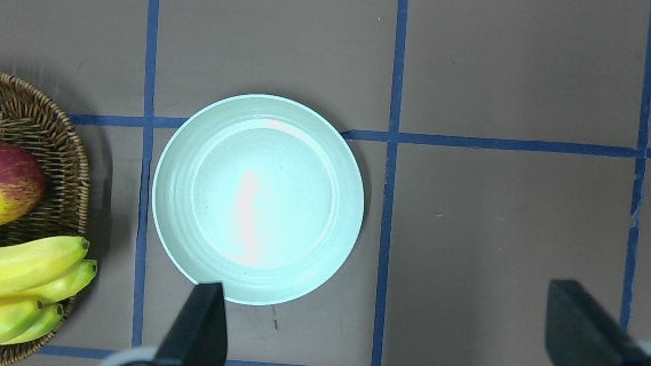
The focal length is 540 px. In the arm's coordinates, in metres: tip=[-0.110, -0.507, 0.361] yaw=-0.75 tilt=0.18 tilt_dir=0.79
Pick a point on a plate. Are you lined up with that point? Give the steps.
Plate: pixel (257, 188)
Where the gripper would land: (365, 192)
Error right in the image ≈ -0.105 m
Error up in the image ≈ 0.005 m
Image right, in the arm's axes = (cos(yaw), sin(yaw)) = (cos(-0.75), sin(-0.75)) = (0.732, -0.682)
Image up, in the arm's axes = (-sin(yaw), cos(yaw)) = (0.682, 0.732)
Move = error right * image right + error up * image up = -0.105 * (0.732, -0.682) + 0.005 * (0.682, 0.732) = (-0.073, 0.075) m
Target = tip + move = (-0.110, -0.507) + (-0.073, 0.075) = (-0.183, -0.432) m
Distance to move = sqrt((-0.073)^2 + 0.075^2) = 0.105 m
Lined up (within 0.02 m)? 0.105 >= 0.02, so no
